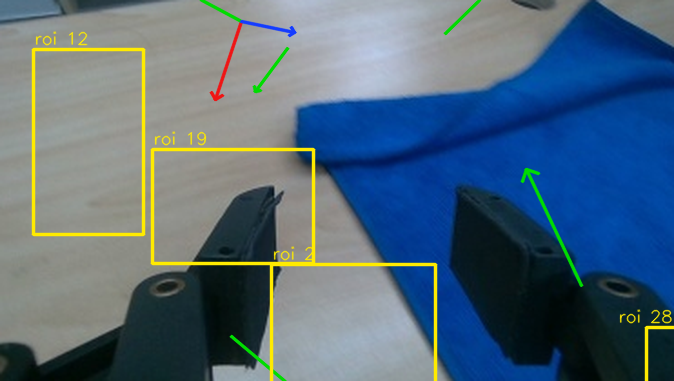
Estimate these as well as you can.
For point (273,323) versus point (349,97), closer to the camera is point (273,323).
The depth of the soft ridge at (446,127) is 23.9 centimetres.
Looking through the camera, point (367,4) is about 33.8 centimetres away.
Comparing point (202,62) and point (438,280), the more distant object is point (202,62).
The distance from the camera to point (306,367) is 16.0 centimetres.
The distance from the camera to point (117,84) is 24.8 centimetres.
